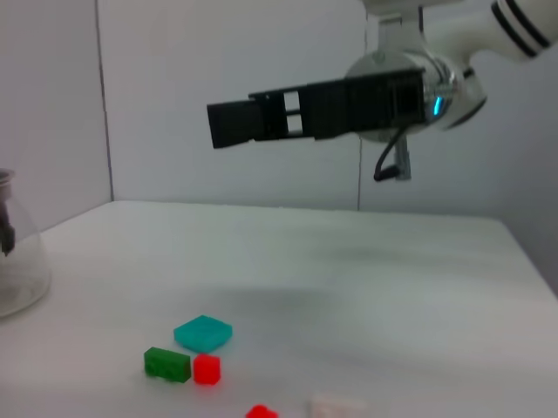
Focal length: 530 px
In the real world, how wide is the teal block at (204,334)? Reply in plain English.
=> The teal block at (204,334) has a width of 1.4 inches.
How wide should I open the fingers to get around the green block at (167,365)? Reply in plain English.
=> A grasp on the green block at (167,365) requires a jaw opening of about 0.7 inches.
What's your best estimate of how long the green block at (167,365) is? Reply in plain English.
=> Based on the photo, the length of the green block at (167,365) is estimated at 1.3 inches.
Give the 3D distance separating the teal block at (204,334) and the green block at (167,365). Reply in plain English.
=> The 3D distance between the teal block at (204,334) and the green block at (167,365) comes to 1.8 inches.
Give the depth of the green block at (167,365) relative to the camera. Reply in plain English.
=> From the look of it, the green block at (167,365) is 13.9 inches from the camera.
